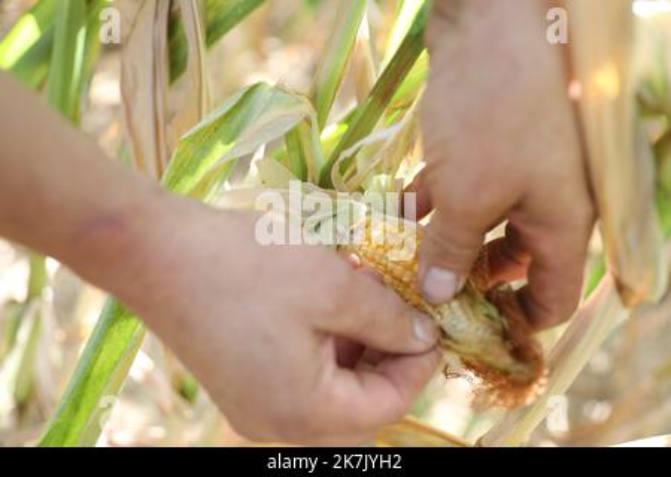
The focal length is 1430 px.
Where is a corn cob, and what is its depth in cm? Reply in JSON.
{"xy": [462, 316], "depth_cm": 73.3}
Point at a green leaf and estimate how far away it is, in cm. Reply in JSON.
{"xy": [190, 179], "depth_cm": 81.8}
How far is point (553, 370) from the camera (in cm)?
81.7
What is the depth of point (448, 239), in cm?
70.1
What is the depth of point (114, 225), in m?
0.65
